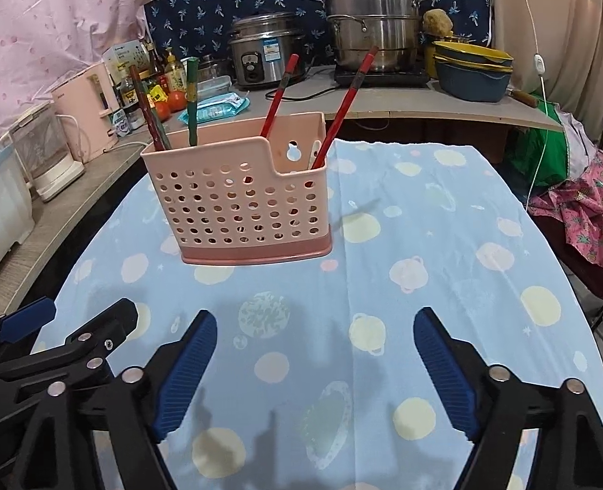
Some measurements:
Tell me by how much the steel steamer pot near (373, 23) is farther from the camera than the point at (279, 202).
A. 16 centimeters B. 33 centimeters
B. 33 centimeters
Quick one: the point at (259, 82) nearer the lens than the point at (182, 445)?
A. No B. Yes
A. No
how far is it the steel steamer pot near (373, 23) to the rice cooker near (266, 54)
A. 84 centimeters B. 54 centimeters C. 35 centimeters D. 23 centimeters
C. 35 centimeters
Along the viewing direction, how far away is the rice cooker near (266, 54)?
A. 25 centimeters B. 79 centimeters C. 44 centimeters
B. 79 centimeters
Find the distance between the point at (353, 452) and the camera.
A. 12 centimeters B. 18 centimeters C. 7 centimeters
B. 18 centimeters
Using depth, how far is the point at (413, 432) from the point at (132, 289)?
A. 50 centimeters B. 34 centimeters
B. 34 centimeters
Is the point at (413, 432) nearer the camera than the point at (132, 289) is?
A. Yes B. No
A. Yes
